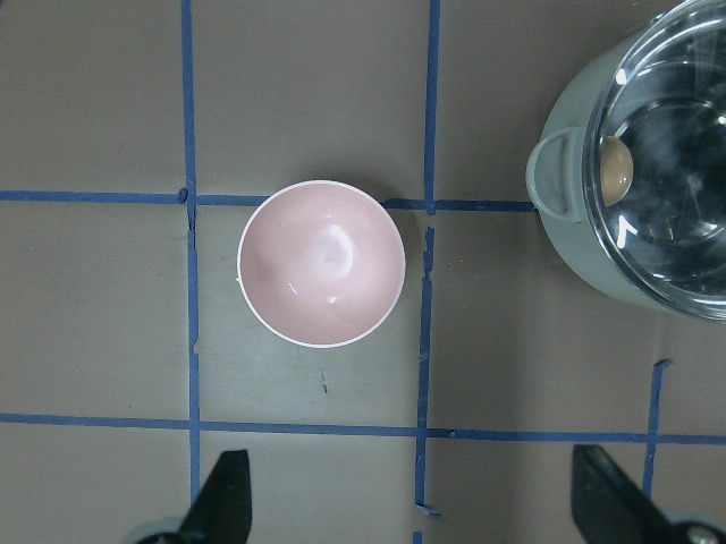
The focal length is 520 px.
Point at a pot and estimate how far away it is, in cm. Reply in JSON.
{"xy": [626, 167], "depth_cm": 44.0}
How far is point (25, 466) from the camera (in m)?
0.557
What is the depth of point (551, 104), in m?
0.503
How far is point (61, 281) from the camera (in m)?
0.533
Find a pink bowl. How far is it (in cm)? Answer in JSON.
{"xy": [321, 260], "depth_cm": 51.8}
